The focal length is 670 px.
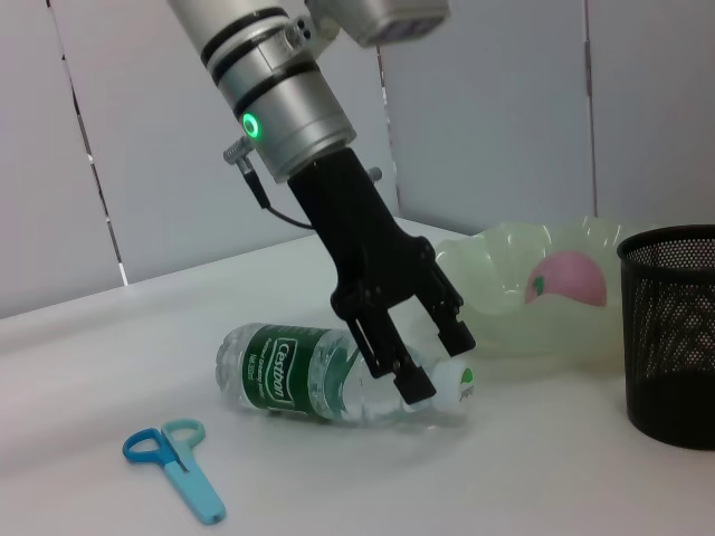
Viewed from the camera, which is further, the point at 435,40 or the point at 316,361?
the point at 435,40

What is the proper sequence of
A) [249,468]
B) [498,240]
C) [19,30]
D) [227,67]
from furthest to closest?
[19,30]
[498,240]
[249,468]
[227,67]

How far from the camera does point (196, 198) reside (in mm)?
893

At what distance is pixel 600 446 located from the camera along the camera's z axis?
15.25 inches

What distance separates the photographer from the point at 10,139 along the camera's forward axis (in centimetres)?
78.7

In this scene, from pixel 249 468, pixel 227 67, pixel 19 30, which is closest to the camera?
pixel 227 67

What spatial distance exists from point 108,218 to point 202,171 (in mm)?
131

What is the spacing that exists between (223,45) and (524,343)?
0.930 ft

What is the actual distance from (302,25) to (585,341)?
279 mm

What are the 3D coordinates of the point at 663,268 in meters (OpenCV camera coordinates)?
(0.151, -0.001, 0.346)

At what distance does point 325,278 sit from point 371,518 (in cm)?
42.6

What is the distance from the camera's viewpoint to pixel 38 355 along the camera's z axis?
65.9 cm

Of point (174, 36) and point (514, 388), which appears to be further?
point (174, 36)

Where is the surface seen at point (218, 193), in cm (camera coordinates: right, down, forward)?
(-19.6, -10.1, 90.5)

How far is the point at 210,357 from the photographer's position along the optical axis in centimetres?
59.1

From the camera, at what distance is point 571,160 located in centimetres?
66.1

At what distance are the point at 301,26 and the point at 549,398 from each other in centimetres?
27.6

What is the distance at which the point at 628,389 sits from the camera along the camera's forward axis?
0.40 metres

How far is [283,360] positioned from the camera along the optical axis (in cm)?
44.4

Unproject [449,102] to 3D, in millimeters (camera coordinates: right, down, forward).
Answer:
(103, -205, 828)

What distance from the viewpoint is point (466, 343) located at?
1.318 feet

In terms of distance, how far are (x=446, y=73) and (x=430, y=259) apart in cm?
49.4

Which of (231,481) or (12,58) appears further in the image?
(12,58)
